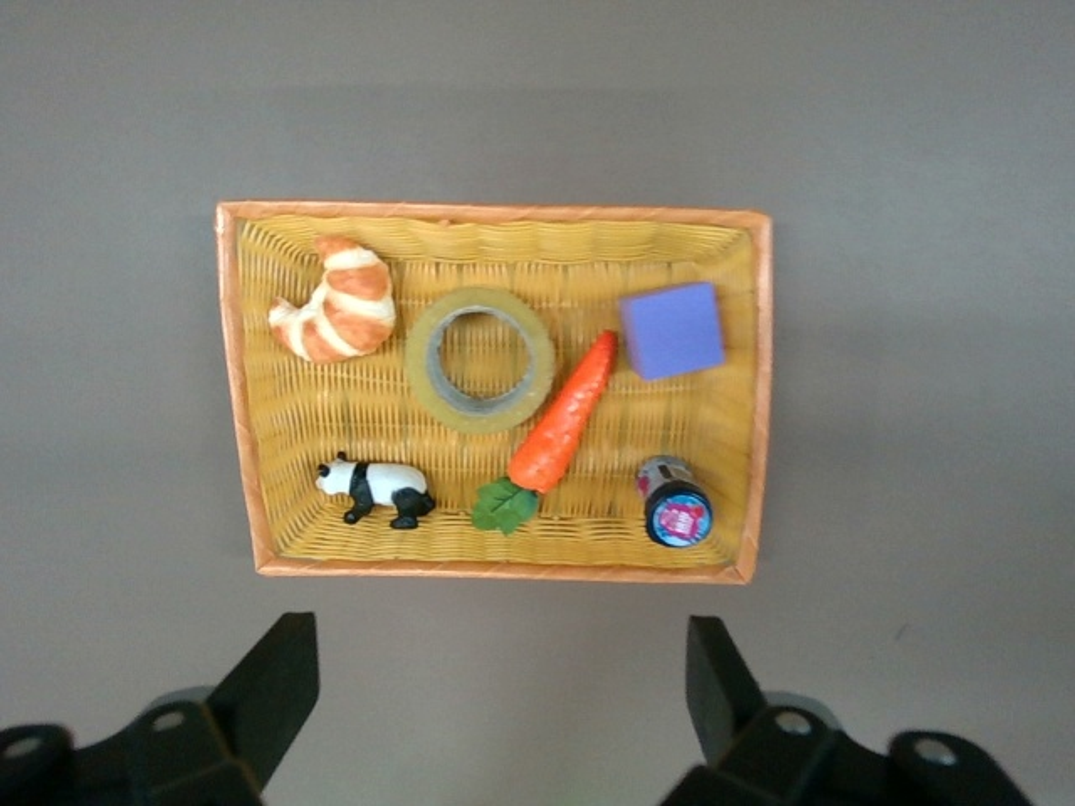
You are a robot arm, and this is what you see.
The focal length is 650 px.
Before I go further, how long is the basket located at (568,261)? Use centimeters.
39.9 cm
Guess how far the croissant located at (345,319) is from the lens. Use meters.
0.481 m
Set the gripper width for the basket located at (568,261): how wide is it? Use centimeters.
27.7 cm
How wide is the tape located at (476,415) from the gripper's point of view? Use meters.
0.110 m
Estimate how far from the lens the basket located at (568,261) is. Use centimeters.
51.6 cm
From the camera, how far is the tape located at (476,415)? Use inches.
19.6 in
